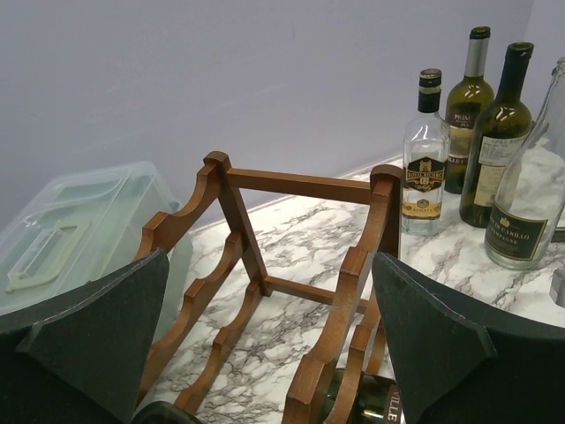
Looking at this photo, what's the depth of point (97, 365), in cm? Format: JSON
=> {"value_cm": 9.3}
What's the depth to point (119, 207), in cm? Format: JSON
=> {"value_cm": 49.2}
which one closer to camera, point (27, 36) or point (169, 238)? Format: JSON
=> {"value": "point (169, 238)"}
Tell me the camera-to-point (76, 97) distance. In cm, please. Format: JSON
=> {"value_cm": 54.8}
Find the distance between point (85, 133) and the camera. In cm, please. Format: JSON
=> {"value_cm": 58.3}
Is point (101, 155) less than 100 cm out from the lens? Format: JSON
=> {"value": true}
